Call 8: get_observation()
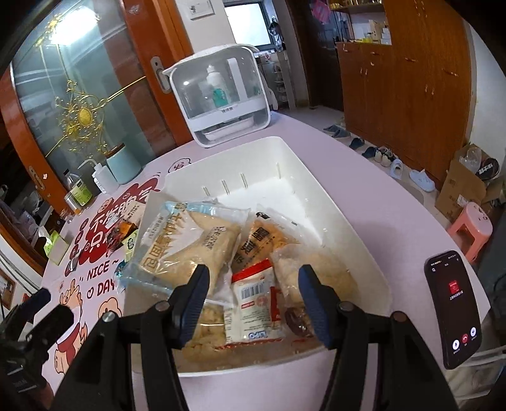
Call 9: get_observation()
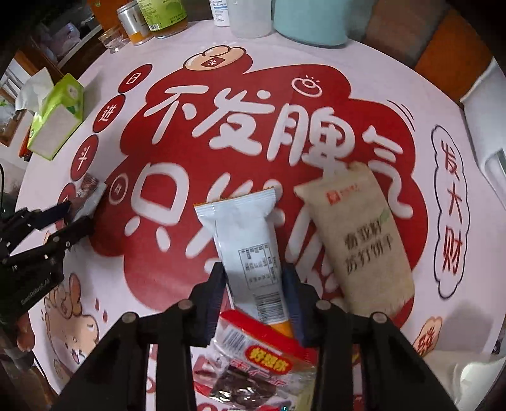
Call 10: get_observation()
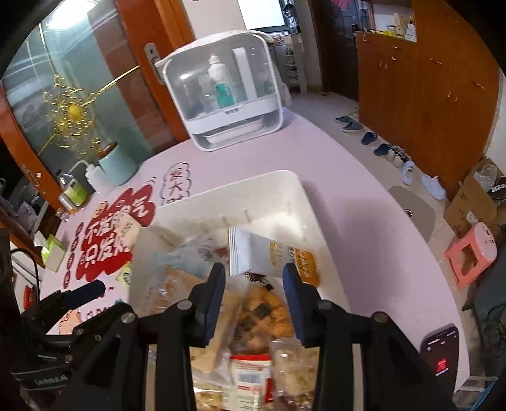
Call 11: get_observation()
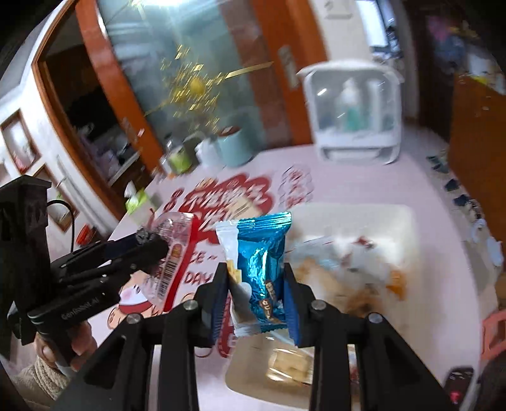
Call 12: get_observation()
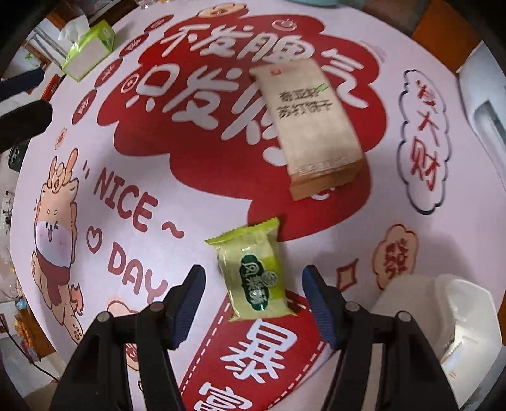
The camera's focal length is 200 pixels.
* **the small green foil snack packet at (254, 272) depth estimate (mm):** 121
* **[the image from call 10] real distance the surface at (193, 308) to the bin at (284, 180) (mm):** 223
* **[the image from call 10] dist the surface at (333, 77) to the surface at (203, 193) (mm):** 3196
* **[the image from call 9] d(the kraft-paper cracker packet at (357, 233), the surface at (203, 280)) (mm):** 114
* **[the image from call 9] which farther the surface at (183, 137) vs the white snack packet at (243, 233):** surface at (183, 137)
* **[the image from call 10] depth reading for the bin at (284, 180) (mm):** 265
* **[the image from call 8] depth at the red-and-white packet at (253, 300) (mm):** 171
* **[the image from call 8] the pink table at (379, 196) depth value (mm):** 279
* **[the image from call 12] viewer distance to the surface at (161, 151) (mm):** 150
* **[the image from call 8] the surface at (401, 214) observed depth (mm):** 243
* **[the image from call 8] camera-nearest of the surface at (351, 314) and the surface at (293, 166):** surface at (351, 314)
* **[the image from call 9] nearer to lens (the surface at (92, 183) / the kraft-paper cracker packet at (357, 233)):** kraft-paper cracker packet at (357, 233)
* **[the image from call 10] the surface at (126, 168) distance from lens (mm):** 533
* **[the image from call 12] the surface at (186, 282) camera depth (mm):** 96
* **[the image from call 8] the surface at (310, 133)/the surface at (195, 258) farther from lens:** surface at (310, 133)
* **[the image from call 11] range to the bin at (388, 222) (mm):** 292
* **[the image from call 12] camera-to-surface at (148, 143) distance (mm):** 152
